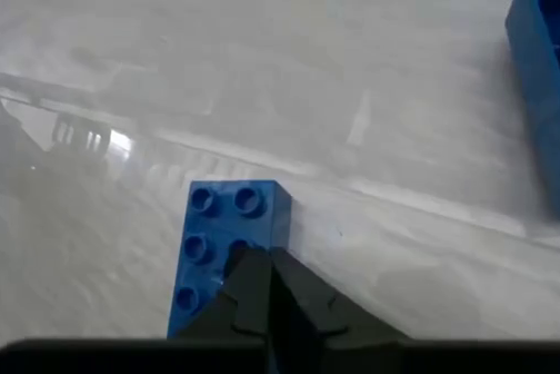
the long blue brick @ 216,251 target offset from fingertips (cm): left: 1.7, up: 0.3, forward: 0.3
